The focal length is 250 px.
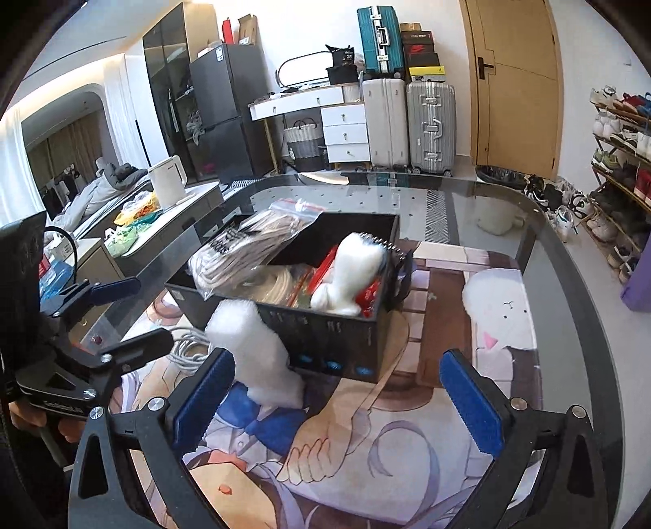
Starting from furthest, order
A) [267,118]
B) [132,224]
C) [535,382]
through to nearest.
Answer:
[267,118] → [132,224] → [535,382]

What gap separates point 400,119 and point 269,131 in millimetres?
1214

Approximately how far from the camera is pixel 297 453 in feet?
0.437

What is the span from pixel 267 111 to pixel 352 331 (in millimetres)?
2159

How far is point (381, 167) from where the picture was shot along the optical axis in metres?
1.741

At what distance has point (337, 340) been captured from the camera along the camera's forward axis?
0.457 ft

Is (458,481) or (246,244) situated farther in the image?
(246,244)

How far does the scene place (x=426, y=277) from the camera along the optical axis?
24.2 cm

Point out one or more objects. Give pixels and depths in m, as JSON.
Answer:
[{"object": "foam roll", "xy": [252, 350], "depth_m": 0.114}]

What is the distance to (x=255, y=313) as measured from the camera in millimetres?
118

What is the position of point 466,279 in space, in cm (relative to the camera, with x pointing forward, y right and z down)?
(23.3, 13.1, -0.3)

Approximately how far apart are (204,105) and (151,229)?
5.919ft

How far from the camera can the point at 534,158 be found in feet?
4.950

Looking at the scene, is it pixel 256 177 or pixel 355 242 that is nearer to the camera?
pixel 355 242

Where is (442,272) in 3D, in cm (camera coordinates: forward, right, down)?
(24.5, 10.9, -1.0)

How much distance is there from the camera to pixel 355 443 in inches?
5.33

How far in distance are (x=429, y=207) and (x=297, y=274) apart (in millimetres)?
279

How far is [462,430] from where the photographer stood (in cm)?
12.9
